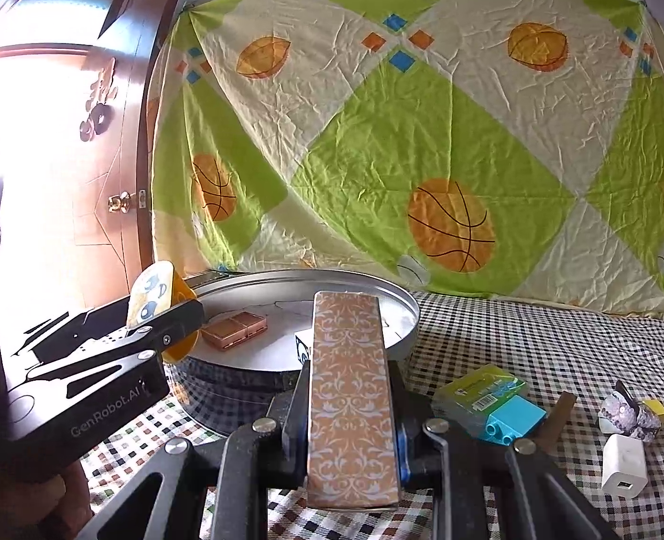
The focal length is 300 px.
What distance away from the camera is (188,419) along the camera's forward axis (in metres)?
0.201

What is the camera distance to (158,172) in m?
0.663

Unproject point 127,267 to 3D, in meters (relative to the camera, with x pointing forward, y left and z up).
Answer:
(0.783, 0.660, 0.021)

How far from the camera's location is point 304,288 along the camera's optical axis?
0.430 m

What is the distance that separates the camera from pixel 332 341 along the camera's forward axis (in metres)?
0.096

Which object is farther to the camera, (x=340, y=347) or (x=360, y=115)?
(x=360, y=115)

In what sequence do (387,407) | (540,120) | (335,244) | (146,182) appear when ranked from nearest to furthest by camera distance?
(387,407) → (540,120) → (335,244) → (146,182)

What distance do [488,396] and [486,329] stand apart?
206 millimetres

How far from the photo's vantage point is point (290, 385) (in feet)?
0.543

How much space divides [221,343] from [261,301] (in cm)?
12.7

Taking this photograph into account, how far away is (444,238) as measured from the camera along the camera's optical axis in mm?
478

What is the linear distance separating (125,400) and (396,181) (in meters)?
0.491

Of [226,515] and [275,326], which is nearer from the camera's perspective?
[226,515]

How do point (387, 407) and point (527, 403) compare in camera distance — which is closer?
point (387, 407)

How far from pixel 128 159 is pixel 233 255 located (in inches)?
19.98

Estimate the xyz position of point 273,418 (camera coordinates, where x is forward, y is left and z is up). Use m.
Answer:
(0.078, 0.018, -0.044)

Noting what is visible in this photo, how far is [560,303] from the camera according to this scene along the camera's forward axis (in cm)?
42.1

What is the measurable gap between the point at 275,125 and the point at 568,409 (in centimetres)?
63.8

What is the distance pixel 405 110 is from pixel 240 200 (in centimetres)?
39.2

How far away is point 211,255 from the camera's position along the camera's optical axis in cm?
68.3

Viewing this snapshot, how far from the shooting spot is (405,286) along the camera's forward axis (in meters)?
0.553

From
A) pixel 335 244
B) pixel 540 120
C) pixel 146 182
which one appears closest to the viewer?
pixel 540 120

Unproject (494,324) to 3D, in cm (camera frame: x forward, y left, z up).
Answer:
(38.4, -24.0, -7.8)
